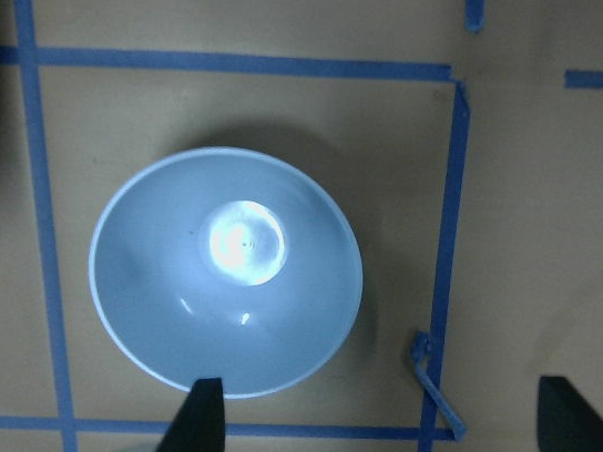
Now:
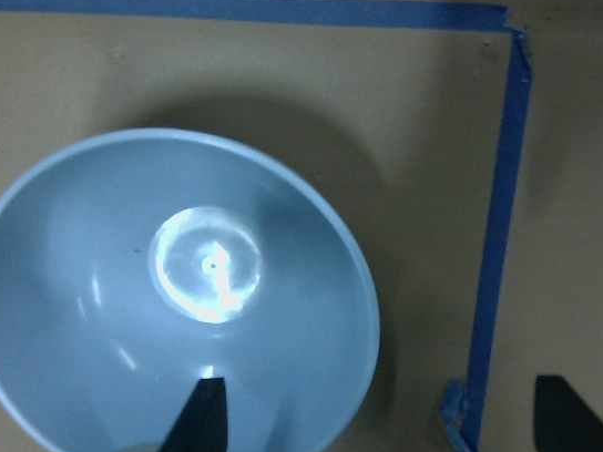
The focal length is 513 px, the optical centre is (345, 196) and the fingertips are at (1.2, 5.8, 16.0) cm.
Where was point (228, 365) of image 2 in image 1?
[257, 314]
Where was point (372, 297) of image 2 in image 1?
[359, 267]
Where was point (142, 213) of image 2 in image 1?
[197, 206]
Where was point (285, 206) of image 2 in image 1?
[300, 201]
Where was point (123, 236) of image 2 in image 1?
[183, 222]
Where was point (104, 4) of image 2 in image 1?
[175, 63]
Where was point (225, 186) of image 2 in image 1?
[258, 187]
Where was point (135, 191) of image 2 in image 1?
[195, 190]
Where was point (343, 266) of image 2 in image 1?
[340, 244]
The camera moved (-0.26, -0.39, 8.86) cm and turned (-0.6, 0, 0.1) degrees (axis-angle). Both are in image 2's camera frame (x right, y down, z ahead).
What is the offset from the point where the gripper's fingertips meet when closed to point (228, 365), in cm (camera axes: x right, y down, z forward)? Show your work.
Same point in image 1: (257, 314)
Lens distortion: small
Without the rotation = (257, 314) rotated by (0.6, 0, -0.1) degrees = (257, 309)
Disparity in y = 309 − 365 = -56 px
Pixels from centre = 309 − 196 = 113 px
Depth = (focal length × move down − pixels from centre × move ahead) ÷ disparity = (513 × (-0.39) − 113 × 8.86) ÷ (-56) = (-200.07 − 1001.18) ÷ (-56) = -1201.25 ÷ (-56) = 21.5 cm
Right of the camera = (x − centre x) × depth ÷ focal length = (228 − 345) × 21.5 ÷ 513 = -4.9 cm
Down from the camera = (y − centre y) × depth ÷ focal length = (365 − 196) × 21.5 ÷ 513 = 7.1 cm
Offset = (right, down, depth) − fingertips = (-4.9, 7.1, 21.5) − (1.2, 5.8, 16.0) = (-6.1, 1.3, 5.5) cm
Would closing now pinch that exact spot? no
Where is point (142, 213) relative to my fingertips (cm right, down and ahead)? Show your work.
Same point in image 1: (197, 206)
Lens distortion: small
Without the rotation = (197, 206) rotated by (0.6, 0, -0.1) degrees = (197, 201)
Disparity in x = 197 − 142 = 55 px
Pixels from centre = 197 − 345 = -148 px
Depth = (focal length × move right − pixels from centre × move ahead) ÷ disparity = (513 × (-0.26) − (-148) × 8.86) ÷ 55 = (-133.38 − (-1311.28)) ÷ 55 = 1177.9 ÷ 55 = 21.4 cm
Right of the camera = (x − centre x) × depth ÷ focal length = (142 − 345) × 21.4 ÷ 513 = -8.5 cm
Down from the camera = (y − centre y) × depth ÷ focal length = (213 − 196) × 21.4 ÷ 513 = 0.7 cm
Offset = (right, down, depth) − fingertips = (-8.5, 0.7, 21.4) − (1.2, 5.8, 16.0) = (-9.7, -5.1, 5.4) cm
Would closing now pinch that exact spot? no
